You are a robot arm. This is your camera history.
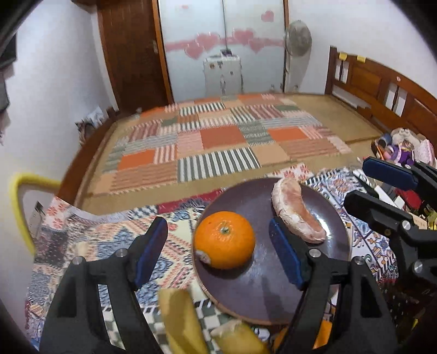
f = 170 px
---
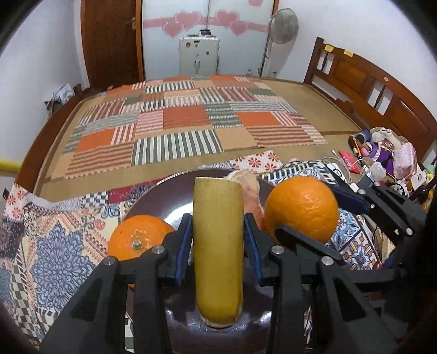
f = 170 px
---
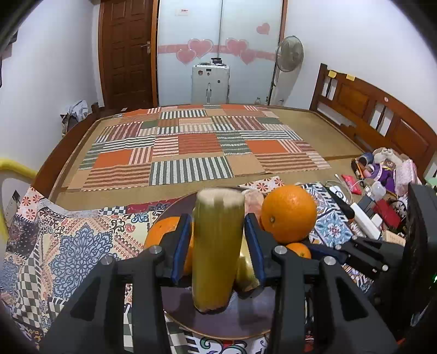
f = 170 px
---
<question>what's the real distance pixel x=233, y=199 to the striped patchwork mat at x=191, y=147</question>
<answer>0.624 m.</answer>
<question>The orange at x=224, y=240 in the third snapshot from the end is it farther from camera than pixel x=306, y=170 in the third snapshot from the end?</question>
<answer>No.</answer>
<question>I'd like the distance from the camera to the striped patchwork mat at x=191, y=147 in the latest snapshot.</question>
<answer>0.701 m.</answer>
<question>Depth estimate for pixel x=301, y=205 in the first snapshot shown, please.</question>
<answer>0.198 m.</answer>
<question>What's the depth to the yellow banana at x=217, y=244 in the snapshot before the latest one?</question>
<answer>0.095 m.</answer>
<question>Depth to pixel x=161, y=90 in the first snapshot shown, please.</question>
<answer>2.184 m.</answer>
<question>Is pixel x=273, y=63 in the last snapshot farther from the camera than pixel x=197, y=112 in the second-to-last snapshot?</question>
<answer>Yes.</answer>
